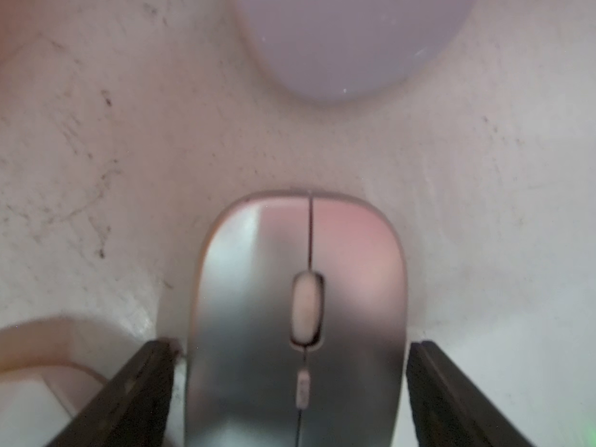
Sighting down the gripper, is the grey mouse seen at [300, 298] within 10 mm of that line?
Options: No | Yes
No
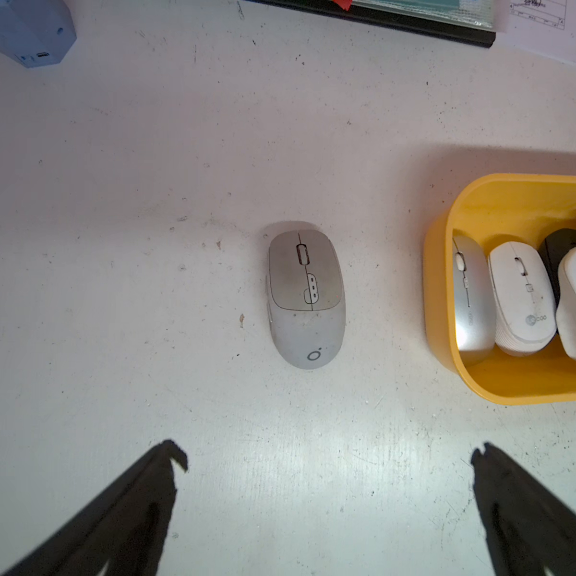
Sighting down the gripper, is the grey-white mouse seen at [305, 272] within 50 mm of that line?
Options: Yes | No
Yes
